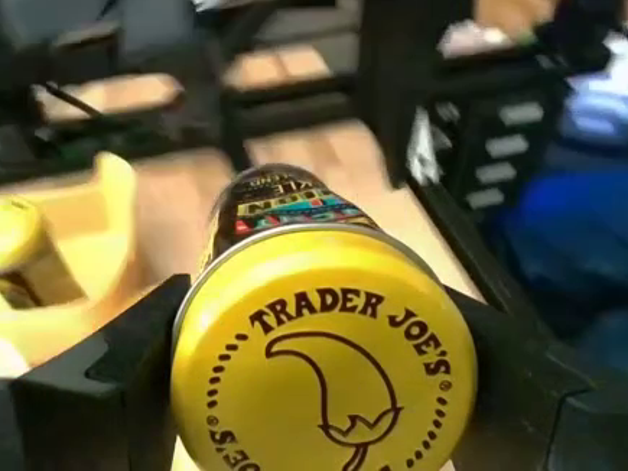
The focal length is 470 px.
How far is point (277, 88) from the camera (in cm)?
52.6
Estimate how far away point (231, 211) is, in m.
0.103
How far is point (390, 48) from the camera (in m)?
0.173
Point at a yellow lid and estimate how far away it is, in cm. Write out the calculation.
Position in the image: (324, 364)
Opposite edges: (175, 350), (474, 350)
Span in pixels = 474 - 175 = 299 px
Actual span ≈ 4.5 cm
Depth = focal length · actual span / span in pixels = 470 · 4.5 / 299 = 7.1 cm
